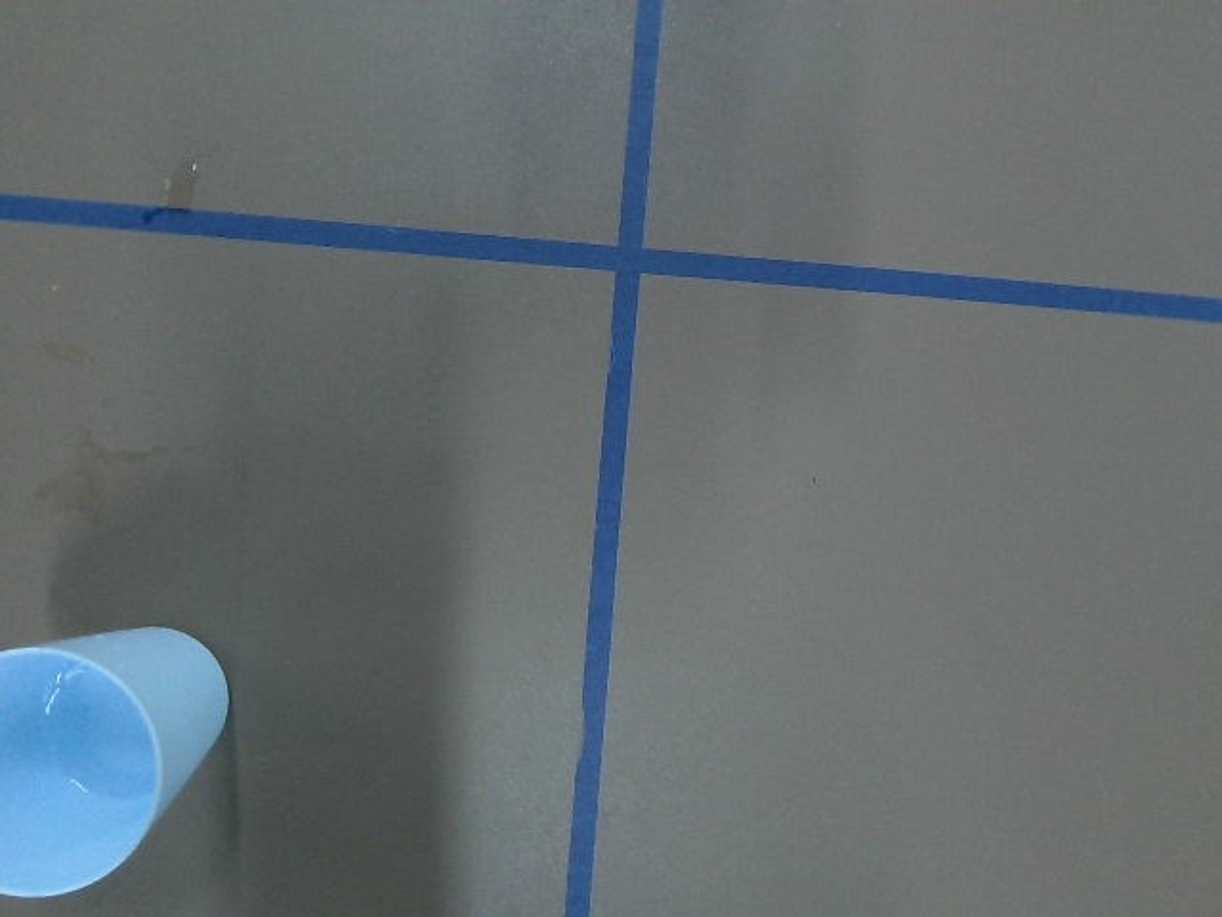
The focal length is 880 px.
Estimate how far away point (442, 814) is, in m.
0.363
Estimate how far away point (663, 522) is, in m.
0.367
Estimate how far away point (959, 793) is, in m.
0.376
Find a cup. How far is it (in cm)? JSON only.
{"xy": [111, 717], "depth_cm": 34.4}
